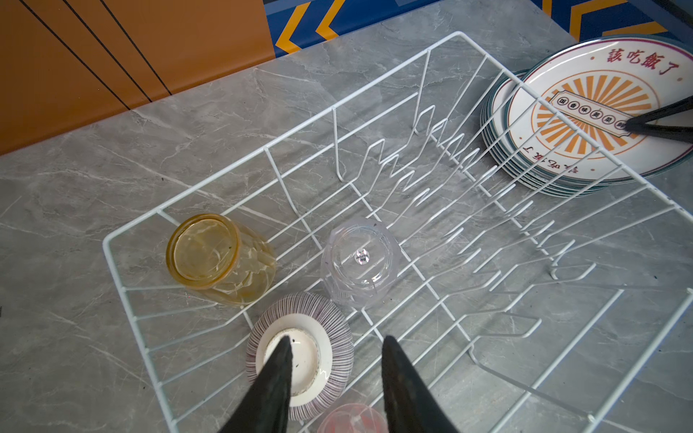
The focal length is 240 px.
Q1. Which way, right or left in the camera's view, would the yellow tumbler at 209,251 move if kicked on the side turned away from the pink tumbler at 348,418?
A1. Right.

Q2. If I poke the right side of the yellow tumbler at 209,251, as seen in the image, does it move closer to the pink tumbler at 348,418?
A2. No.

